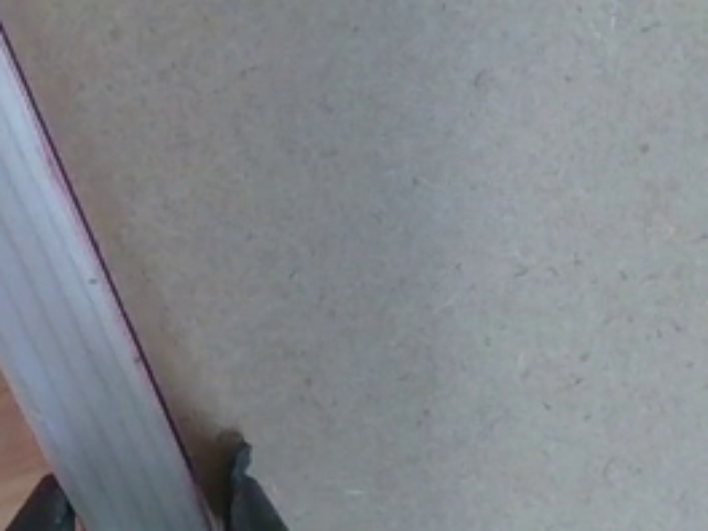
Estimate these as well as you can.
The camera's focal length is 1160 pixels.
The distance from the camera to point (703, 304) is 16.4 centimetres.
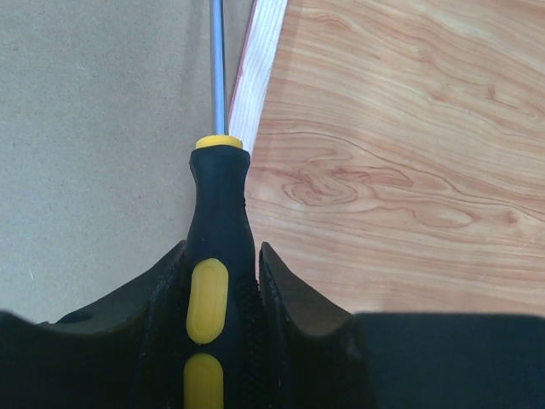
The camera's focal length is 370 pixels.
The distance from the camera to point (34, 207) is 16.2 centimetres.
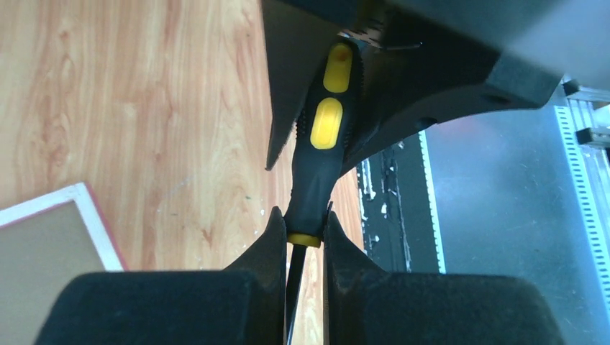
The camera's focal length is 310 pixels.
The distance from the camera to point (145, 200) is 35.2 centimetres.
